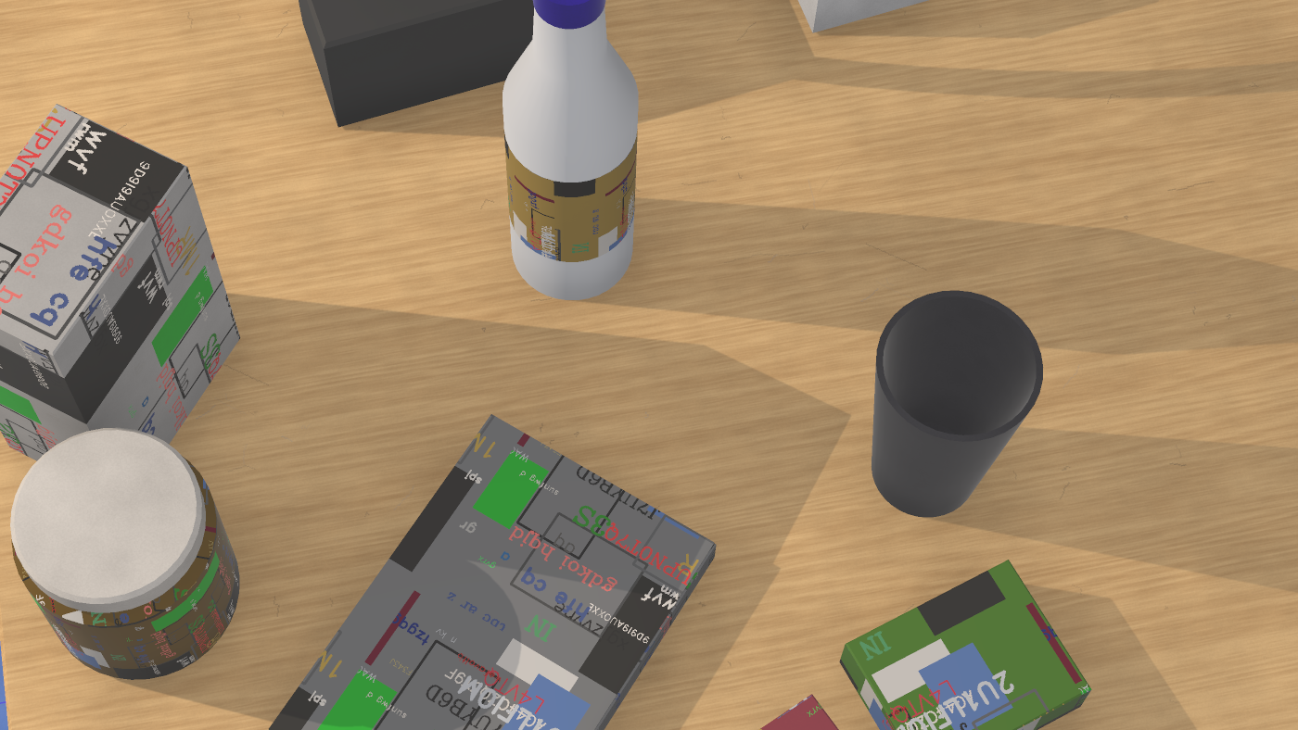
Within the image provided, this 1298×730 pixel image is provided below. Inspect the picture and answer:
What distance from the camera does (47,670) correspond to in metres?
1.037

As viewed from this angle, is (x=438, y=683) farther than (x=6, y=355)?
Yes

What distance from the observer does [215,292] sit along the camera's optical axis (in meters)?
1.054

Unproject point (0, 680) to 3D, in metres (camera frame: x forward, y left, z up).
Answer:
(1.779, 0.502, -0.244)

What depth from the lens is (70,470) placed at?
3.188ft

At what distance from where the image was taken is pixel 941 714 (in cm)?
101.0

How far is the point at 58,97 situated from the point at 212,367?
180mm

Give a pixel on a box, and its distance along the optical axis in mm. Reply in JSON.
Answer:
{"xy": [103, 289], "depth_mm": 939}

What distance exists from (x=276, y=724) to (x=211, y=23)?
384 millimetres

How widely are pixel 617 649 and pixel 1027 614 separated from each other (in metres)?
0.185

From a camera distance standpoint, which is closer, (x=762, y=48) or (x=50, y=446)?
(x=50, y=446)

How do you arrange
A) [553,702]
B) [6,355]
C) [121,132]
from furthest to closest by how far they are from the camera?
[121,132] → [553,702] → [6,355]

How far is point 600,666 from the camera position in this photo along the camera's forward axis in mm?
1025

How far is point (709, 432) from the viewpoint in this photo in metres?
1.095

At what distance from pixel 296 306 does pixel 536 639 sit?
214 mm

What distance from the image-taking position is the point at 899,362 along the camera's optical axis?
103.4 cm

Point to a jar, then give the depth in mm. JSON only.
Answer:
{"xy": [124, 553], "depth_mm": 956}

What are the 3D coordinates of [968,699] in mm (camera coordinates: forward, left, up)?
(1013, -141, -148)

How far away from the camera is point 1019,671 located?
101.9 cm
